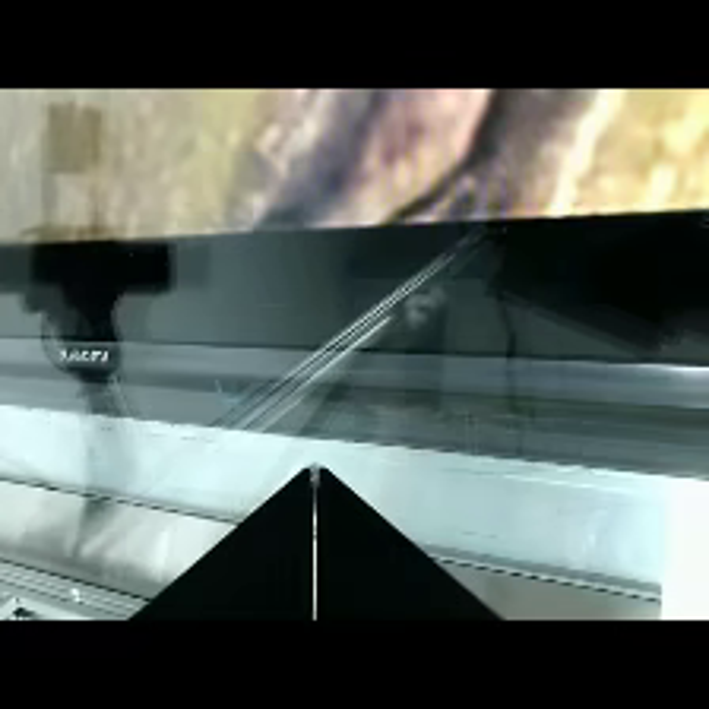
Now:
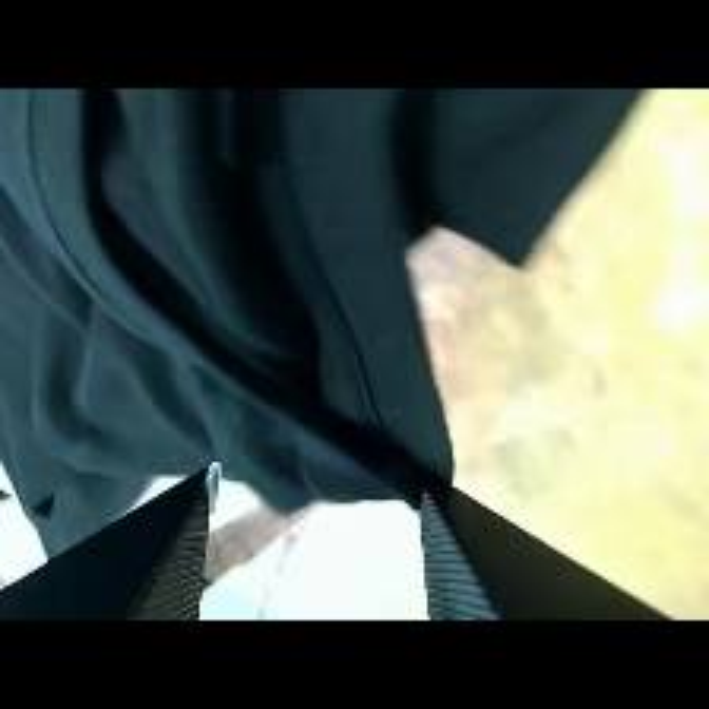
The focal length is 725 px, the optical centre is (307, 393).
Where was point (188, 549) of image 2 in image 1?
on the gripper
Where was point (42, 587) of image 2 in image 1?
on the gripper
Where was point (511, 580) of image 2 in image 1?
on the gripper
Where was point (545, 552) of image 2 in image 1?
on the gripper
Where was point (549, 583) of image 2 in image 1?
on the gripper
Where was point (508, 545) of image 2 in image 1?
on the gripper
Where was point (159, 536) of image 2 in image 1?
on the gripper
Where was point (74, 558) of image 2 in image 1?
on the gripper
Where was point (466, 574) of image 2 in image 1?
on the gripper
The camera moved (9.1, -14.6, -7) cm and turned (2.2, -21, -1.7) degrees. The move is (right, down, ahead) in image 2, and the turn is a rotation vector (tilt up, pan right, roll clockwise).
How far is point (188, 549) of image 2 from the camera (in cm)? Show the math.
In image 1: it moves with the camera, so can't triangulate
Estimated depth ≈ 17.1 cm
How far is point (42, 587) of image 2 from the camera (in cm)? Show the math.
In image 1: it moves with the camera, so can't triangulate
Estimated depth ≈ 13.0 cm
